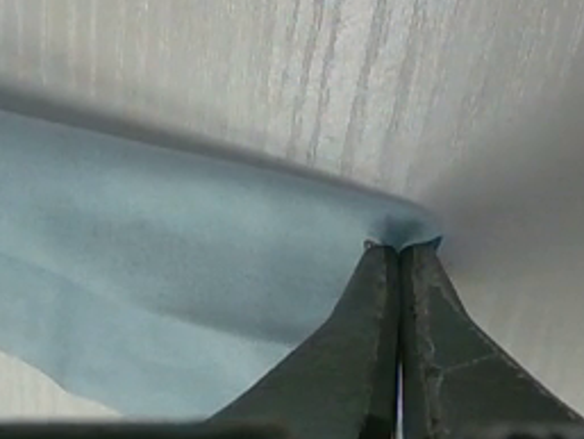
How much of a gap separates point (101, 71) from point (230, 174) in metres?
0.029

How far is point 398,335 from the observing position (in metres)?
0.111

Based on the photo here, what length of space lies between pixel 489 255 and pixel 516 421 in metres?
0.069

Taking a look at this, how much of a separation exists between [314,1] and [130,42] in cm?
3.5

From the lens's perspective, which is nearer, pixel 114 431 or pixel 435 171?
pixel 114 431

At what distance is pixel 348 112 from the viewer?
0.143m

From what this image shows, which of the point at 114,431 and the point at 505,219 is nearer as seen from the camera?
the point at 114,431

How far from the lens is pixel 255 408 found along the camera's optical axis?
8.5 cm

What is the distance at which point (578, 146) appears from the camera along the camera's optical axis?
0.130m

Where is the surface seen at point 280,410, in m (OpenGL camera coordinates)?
(-0.001, -0.017, -0.083)

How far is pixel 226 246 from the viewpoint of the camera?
0.527 feet

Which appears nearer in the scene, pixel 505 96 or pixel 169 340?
pixel 505 96

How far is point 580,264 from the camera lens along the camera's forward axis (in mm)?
138

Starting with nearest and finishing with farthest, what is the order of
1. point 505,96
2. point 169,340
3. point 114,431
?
point 114,431 → point 505,96 → point 169,340

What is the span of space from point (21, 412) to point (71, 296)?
0.041m

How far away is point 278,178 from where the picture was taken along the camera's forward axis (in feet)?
0.501

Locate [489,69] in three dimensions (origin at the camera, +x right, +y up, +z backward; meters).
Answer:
(0.030, 0.023, -0.130)

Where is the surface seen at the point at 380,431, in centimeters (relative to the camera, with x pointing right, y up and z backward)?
(0.8, -1.8, -7.8)

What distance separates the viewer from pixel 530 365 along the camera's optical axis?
0.150 metres

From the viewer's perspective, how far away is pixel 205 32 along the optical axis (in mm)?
147

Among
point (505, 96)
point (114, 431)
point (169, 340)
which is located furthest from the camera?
point (169, 340)

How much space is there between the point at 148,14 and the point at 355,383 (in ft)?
0.277

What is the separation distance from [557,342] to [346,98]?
2.11 inches
